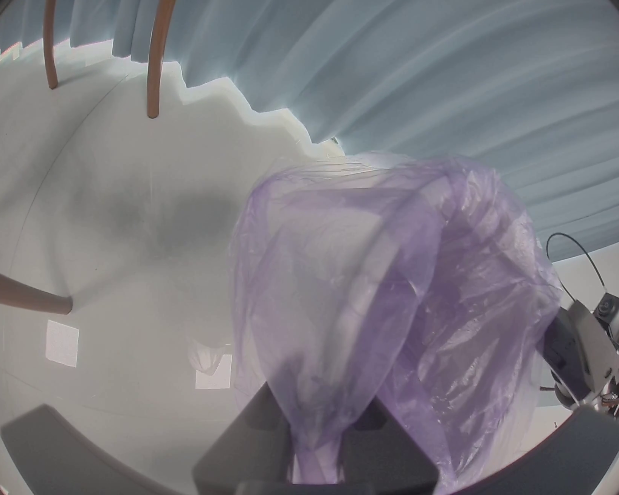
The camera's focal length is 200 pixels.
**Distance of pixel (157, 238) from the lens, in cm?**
Approx. 30.3cm

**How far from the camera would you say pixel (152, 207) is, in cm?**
Approx. 30.7cm

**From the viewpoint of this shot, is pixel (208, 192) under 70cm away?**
Yes

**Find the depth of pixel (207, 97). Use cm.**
Approx. 42.6cm

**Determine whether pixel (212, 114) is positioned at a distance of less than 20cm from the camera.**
No

